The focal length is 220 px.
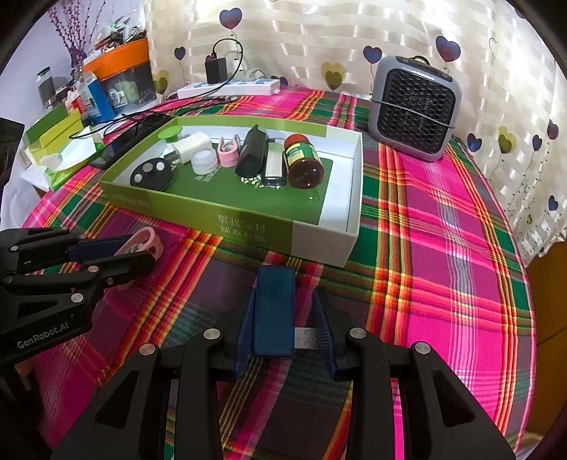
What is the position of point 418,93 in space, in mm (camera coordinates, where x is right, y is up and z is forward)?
(162, 171, 178)

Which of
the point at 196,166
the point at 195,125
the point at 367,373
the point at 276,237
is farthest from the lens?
the point at 195,125

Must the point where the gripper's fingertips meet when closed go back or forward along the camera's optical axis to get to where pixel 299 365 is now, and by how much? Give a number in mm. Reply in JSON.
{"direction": "back", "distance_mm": 24}

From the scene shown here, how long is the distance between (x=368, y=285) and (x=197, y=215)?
12.5 cm

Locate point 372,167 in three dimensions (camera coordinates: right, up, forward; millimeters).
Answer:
(101, 78, 220)

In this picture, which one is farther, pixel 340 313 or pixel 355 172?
pixel 355 172

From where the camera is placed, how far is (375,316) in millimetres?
121

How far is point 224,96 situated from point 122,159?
12.66 inches

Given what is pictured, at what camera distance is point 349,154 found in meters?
0.22

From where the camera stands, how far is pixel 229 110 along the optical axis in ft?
1.06

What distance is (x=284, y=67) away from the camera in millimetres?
413

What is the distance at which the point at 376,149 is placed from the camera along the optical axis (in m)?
0.24

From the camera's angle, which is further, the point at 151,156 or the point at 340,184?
the point at 151,156

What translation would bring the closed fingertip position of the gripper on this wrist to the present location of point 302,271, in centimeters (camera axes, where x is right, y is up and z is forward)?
(1.2, 1.4, 1.3)

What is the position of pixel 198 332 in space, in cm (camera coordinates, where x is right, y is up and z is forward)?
(-5.0, -5.7, 11.5)

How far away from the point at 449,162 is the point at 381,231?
9.34 inches

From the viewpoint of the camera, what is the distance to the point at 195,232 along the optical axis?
0.16 m

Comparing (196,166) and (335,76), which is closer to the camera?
(196,166)

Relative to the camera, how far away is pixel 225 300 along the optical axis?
0.424ft

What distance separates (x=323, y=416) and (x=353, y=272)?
9.4 centimetres

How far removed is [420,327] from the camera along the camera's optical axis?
0.11 metres

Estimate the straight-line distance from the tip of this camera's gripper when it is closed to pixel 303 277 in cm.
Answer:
1.9

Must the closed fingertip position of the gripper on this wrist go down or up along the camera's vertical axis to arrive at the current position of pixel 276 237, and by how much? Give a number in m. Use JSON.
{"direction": "up", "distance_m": 0.036}

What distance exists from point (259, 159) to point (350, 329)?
157 millimetres

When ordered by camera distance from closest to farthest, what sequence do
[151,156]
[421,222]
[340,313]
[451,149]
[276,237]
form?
[340,313], [276,237], [421,222], [151,156], [451,149]

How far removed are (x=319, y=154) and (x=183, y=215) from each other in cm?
15.8

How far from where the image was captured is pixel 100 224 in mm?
167
